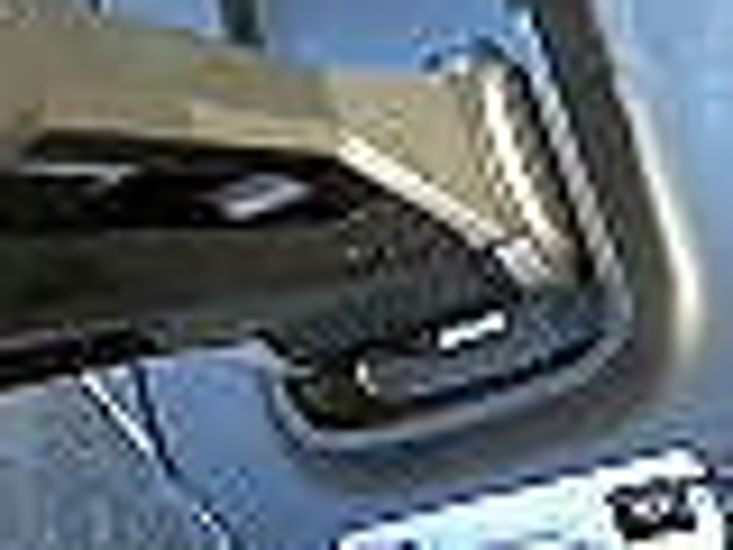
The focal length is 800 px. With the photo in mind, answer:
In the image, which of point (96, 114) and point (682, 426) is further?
point (682, 426)

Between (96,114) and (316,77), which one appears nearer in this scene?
(96,114)

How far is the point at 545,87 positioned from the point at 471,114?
2.46 inches

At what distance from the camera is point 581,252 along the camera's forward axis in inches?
15.85

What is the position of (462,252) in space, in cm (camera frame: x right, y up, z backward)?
(4.3, 1.0, -35.2)

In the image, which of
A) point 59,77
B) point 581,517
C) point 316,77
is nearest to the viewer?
point 59,77

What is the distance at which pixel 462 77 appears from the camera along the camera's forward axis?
36.9 cm

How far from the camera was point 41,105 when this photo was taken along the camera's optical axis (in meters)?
0.196

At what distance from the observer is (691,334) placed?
1.269 ft

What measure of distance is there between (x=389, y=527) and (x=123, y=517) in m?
0.624

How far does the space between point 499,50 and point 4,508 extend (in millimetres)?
981

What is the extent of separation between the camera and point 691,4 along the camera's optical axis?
1.297 ft

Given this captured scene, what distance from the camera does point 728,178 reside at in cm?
38.1

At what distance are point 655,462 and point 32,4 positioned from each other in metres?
0.336

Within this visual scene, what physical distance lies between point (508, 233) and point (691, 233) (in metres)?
0.108

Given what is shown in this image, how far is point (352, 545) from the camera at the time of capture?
0.486 meters

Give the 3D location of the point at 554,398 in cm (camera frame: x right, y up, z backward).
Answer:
(10.2, -6.7, -42.0)

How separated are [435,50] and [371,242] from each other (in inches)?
9.29

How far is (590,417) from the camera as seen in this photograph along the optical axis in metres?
0.412

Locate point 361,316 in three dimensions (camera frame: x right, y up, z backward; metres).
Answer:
(-0.001, -0.021, -0.411)

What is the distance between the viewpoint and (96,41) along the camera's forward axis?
216 millimetres

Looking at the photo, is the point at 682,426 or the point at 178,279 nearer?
the point at 178,279

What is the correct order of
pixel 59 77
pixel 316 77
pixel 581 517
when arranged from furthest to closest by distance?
1. pixel 581 517
2. pixel 316 77
3. pixel 59 77
